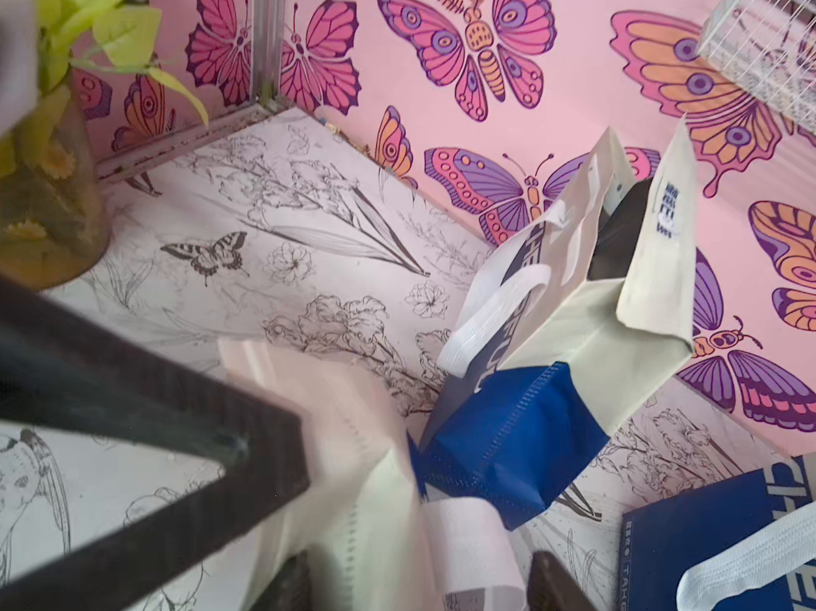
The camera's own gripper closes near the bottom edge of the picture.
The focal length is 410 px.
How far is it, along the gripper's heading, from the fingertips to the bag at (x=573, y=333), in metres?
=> It's 0.16 m.
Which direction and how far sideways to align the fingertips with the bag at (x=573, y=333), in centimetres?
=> Should be 9 cm right.
